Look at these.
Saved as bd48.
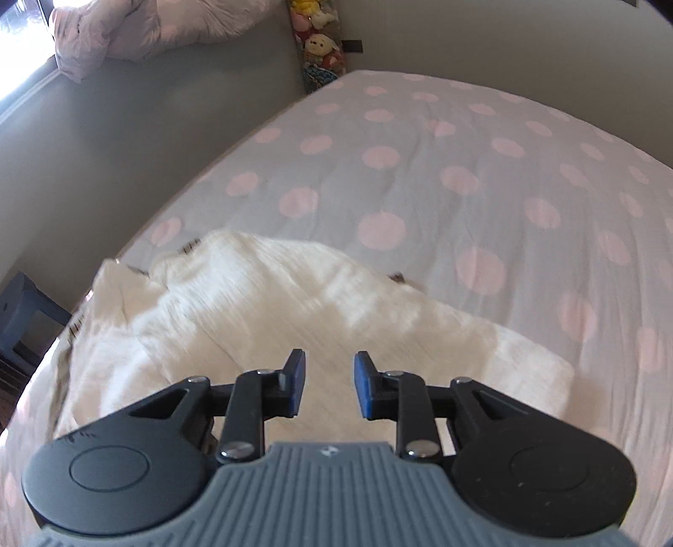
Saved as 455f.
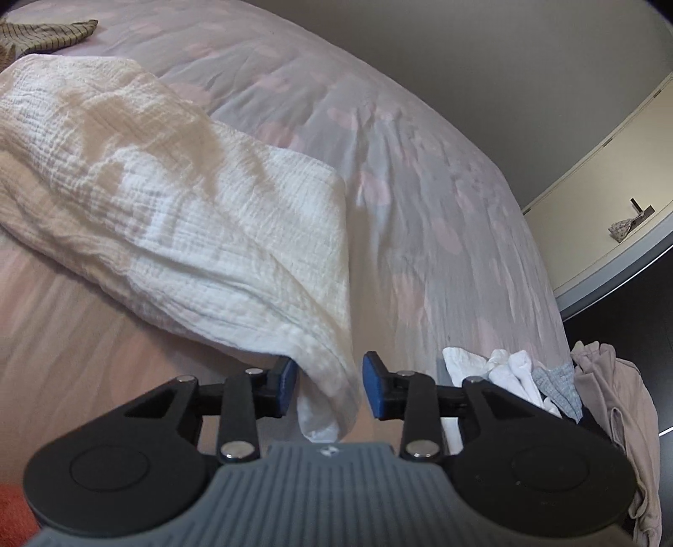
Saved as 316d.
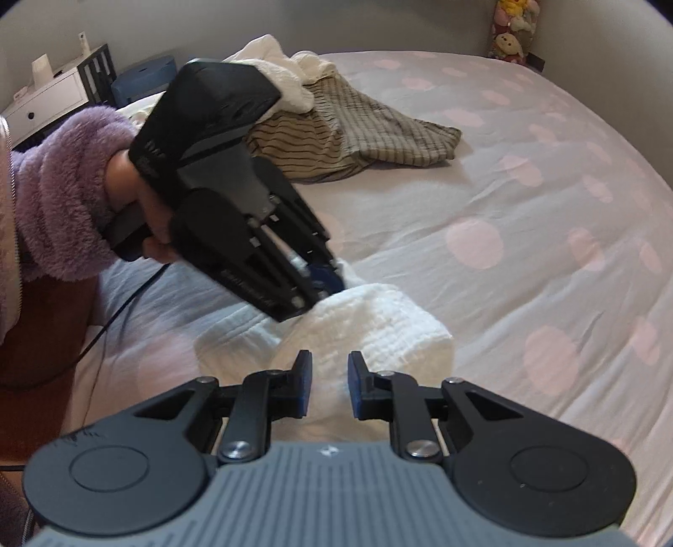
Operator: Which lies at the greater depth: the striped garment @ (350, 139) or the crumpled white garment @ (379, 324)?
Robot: the striped garment
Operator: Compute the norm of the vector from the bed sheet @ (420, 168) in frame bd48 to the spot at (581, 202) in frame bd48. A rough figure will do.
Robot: 321 mm
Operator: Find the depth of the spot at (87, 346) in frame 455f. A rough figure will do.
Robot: 164 mm
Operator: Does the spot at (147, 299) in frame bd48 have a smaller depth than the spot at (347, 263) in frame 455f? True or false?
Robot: false
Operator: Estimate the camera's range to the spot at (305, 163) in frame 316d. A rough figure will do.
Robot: 370 mm
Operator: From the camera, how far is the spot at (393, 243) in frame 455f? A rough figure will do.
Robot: 400 mm
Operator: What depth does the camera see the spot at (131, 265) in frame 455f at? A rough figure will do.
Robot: 159 mm
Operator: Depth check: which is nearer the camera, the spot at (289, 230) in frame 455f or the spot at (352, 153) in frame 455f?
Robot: the spot at (289, 230) in frame 455f
